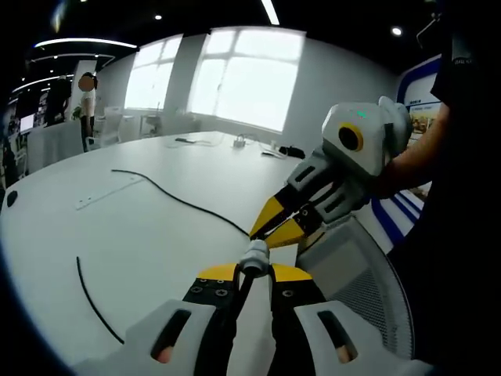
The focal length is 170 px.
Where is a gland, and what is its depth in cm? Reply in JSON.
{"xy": [254, 254], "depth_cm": 10.6}
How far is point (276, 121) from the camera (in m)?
2.364
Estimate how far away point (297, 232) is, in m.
0.153
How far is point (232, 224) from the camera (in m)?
0.439
